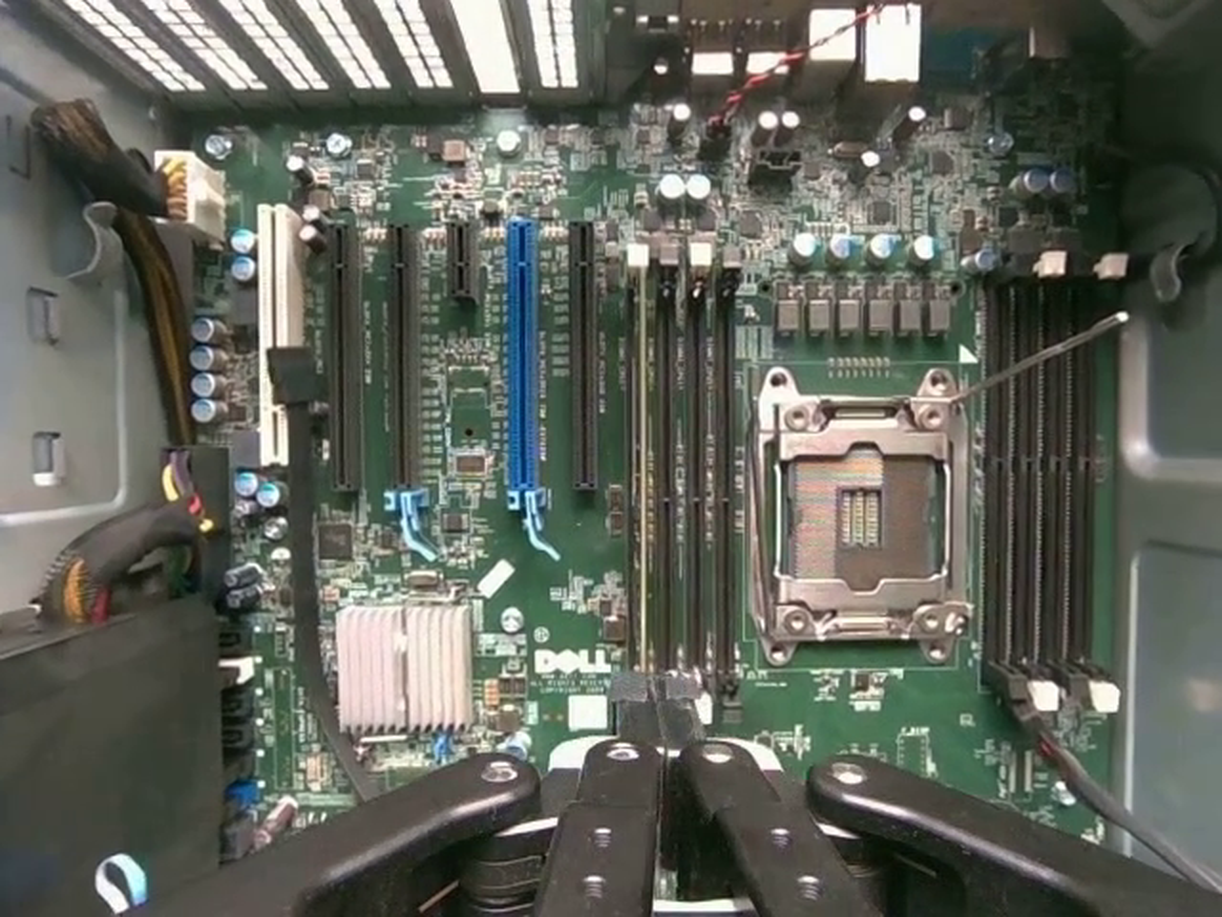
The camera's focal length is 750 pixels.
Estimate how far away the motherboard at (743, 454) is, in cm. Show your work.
Actual span ≈ 30.7 cm
Endpoints: (233, 460), (1111, 450)
Apparent span = √((1111 - 233)² + (460 - 450)²) = 878 px
Distance from the camera = focal length × actual span / apparent span = 750 × 30.7 / 878 = 26.2 cm
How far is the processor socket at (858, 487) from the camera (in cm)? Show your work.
Actual span ≈ 8.3 cm
Endpoints: (857, 397), (860, 638)
Apparent span = √((860 - 857)² + (638 - 397)²) = 241 px
Distance from the camera = focal length × actual span / apparent span = 750 × 8.3 / 241 = 25.8 cm
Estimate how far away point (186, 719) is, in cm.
22.0
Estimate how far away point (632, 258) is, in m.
0.241
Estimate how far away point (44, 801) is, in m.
0.165
